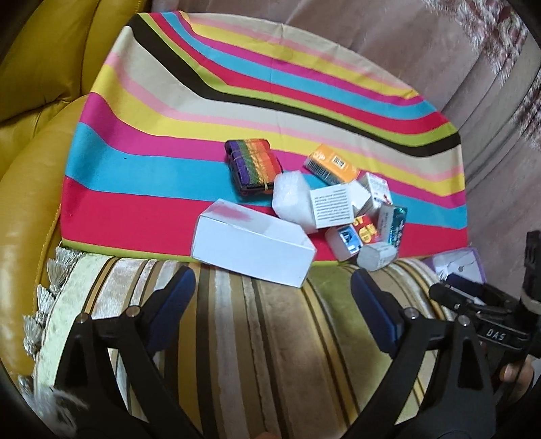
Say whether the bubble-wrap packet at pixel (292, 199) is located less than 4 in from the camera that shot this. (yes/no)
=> no
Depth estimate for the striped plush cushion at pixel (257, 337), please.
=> about 4.3 in
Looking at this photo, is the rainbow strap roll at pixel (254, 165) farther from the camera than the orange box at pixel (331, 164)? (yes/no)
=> no
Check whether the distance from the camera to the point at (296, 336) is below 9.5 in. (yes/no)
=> yes
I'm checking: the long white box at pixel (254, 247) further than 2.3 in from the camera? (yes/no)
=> yes
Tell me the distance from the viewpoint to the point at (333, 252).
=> about 9.0 in
